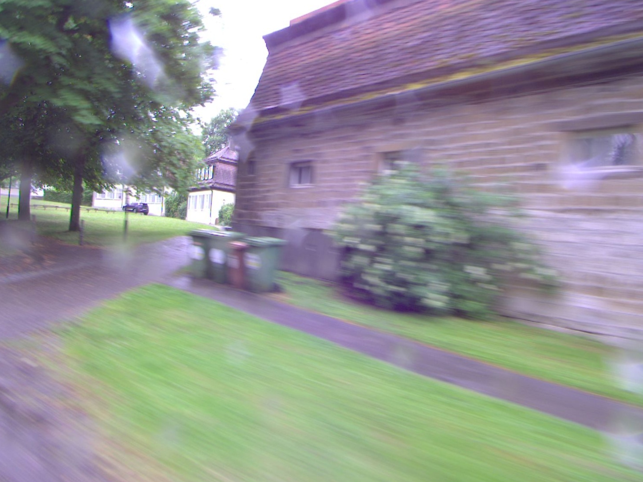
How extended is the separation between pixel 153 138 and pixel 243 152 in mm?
8058

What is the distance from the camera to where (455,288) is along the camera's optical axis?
24.6ft

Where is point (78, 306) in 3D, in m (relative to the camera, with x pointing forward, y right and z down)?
(7.00, -3.91, 1.02)

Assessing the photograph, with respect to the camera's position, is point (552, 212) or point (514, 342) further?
point (552, 212)

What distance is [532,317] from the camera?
7.69 metres

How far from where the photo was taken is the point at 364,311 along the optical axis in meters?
7.62

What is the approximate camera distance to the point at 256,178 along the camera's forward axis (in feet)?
44.7

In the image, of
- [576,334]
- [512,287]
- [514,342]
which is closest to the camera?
[514,342]

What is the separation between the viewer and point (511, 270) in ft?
26.2

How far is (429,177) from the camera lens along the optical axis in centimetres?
841

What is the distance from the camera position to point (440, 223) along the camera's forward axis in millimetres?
7697

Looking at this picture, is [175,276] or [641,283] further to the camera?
[175,276]

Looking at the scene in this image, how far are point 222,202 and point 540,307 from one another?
46.6 metres

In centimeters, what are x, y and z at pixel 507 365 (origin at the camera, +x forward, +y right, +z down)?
(527, 226, 146)

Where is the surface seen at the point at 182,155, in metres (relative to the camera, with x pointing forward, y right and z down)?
(21.31, -6.72, -3.94)

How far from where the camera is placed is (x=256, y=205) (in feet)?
44.3

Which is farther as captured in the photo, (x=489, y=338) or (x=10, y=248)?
(x=10, y=248)

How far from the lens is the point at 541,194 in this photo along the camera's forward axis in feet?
25.3

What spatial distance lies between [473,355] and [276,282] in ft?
14.2

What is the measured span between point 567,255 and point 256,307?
547 centimetres

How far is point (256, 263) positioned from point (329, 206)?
343 cm

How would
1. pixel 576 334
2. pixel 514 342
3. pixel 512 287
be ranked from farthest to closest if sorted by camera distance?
1. pixel 512 287
2. pixel 576 334
3. pixel 514 342

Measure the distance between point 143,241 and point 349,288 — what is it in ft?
33.8
